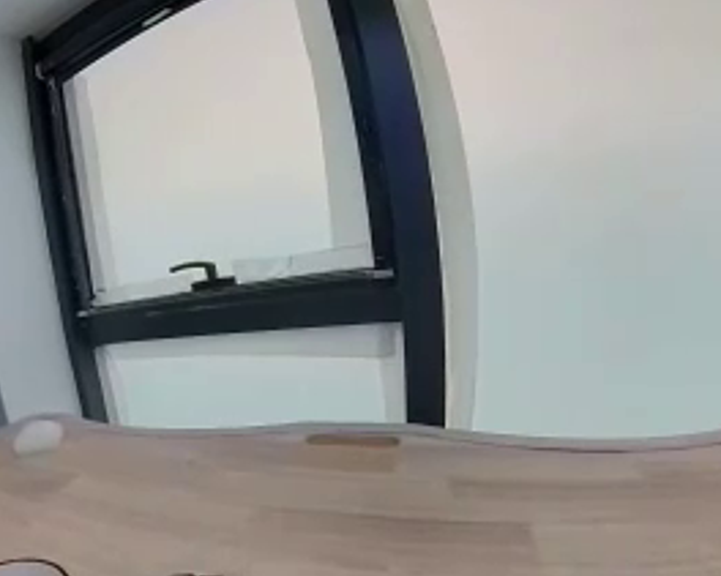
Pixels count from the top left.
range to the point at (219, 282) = 89.0 centimetres
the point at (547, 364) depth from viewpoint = 80.9 centimetres
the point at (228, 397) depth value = 90.7 centimetres
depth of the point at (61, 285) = 88.1 centimetres
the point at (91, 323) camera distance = 91.5 centimetres
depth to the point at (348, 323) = 81.6 centimetres
